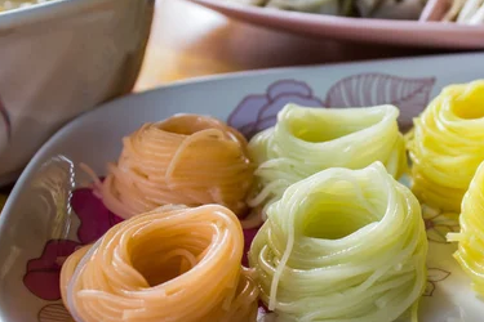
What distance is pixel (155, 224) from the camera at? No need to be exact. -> 33cm
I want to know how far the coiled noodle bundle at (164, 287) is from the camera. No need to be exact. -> 31cm
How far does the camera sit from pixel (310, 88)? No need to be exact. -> 41cm
